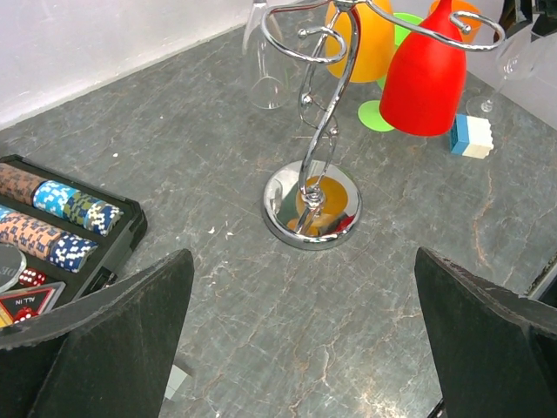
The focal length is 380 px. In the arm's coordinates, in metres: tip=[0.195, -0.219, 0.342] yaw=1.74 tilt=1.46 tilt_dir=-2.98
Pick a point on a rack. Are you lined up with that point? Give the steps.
Rack: at (312, 204)
Going straight down, the gripper lands at: (286, 384)
Error right in the picture ≈ 0.027 m
Error up in the picture ≈ 0.226 m
Picture right, in the arm's axes = (cos(yaw), sin(yaw)) = (cos(1.74), sin(1.74)) = (-0.168, 0.986)
Picture up, in the arm's axes = (-sin(yaw), cos(yaw)) = (-0.986, -0.168)
Move = error right * picture right + error up * picture up = 0.027 * (-0.168, 0.986) + 0.226 * (-0.986, -0.168) = (-0.227, -0.011) m
Goal = tip + move = (0.195, -0.219) + (-0.227, -0.011) = (-0.032, -0.230) m
Length of the move = sqrt((-0.227)^2 + (-0.011)^2) = 0.227 m
Lined up (within 0.02 m)? 0.227 >= 0.02, so no
